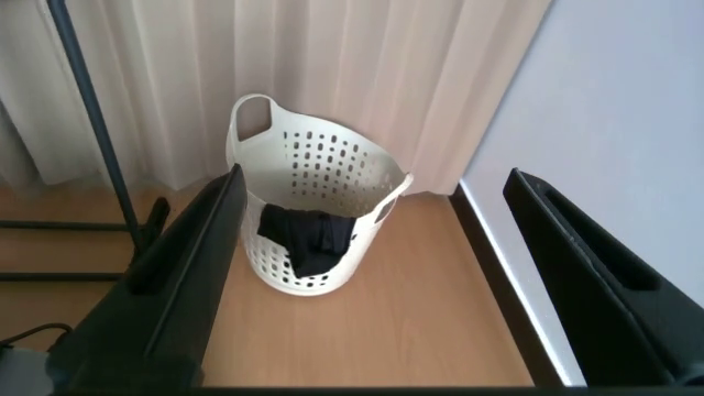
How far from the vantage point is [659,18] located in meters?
0.656

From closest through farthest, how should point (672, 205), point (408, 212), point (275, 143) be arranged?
1. point (672, 205)
2. point (275, 143)
3. point (408, 212)

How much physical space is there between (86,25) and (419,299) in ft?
3.577

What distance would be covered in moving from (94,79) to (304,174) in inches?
23.35

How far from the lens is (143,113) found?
0.978 m

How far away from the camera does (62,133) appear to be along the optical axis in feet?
3.254

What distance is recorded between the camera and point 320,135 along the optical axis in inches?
40.50

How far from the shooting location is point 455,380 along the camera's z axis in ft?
2.852

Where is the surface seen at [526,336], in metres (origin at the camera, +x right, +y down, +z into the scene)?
(0.465, 0.362, 0.935)

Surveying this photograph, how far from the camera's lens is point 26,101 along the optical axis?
2.928 ft

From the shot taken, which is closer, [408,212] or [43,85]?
[43,85]

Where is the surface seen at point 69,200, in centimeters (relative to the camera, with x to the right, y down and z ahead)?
(-84.7, 0.4, 106.1)

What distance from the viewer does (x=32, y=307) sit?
0.821 m

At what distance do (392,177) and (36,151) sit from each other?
0.979m

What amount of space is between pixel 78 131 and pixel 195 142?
0.317 meters

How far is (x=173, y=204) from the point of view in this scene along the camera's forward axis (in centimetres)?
111.9

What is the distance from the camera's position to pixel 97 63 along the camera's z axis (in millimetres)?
878

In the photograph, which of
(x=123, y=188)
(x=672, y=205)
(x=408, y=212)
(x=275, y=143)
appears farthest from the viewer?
(x=408, y=212)

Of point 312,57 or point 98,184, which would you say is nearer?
point 312,57

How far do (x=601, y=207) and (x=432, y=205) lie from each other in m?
0.621

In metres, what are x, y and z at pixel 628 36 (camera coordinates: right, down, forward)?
(0.562, -0.329, 0.711)

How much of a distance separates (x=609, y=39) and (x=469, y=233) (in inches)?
26.68

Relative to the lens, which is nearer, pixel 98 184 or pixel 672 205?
pixel 672 205
